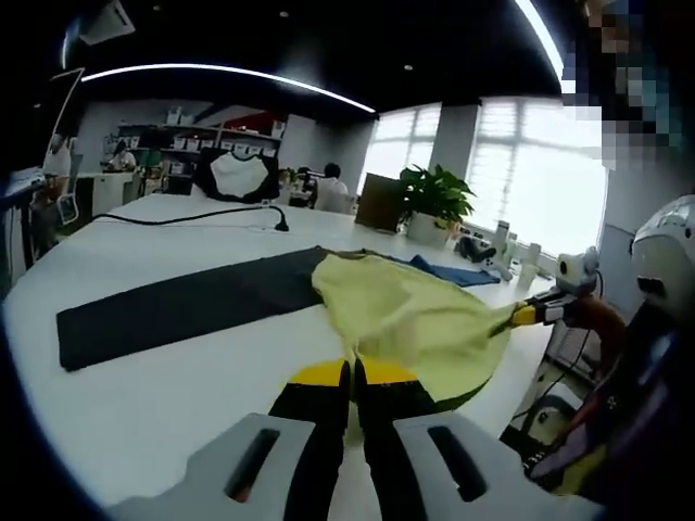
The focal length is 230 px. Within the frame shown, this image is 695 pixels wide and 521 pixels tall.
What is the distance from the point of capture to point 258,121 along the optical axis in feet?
13.797

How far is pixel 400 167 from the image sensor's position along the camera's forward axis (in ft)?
11.405

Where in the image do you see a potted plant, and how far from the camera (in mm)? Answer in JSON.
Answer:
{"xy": [434, 206], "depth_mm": 941}

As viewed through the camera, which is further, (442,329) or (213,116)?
(213,116)

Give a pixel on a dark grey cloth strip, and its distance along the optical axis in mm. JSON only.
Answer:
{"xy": [174, 309], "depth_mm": 163}

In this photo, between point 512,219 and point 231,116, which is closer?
point 512,219

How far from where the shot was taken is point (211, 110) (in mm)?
3524

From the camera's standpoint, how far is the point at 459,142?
2.468 meters

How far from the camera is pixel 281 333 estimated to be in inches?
7.59

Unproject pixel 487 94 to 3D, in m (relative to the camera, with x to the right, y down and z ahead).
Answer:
(1.678, -2.077, 1.986)

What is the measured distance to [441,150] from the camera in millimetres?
2740

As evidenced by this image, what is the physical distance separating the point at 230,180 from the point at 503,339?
1.201 metres

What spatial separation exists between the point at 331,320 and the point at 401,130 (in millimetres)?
4057

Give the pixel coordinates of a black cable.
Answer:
[185, 217]

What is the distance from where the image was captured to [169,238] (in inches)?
12.63

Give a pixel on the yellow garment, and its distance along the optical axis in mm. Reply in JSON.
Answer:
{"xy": [407, 320], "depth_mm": 247}

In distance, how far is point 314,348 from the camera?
0.185 meters

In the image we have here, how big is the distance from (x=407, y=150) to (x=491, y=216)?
1.841 m

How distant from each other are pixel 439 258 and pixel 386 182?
0.482 metres

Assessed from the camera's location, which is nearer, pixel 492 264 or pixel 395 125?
pixel 492 264

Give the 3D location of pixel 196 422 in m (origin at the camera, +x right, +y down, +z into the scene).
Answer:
(-0.091, 0.095, 0.080)
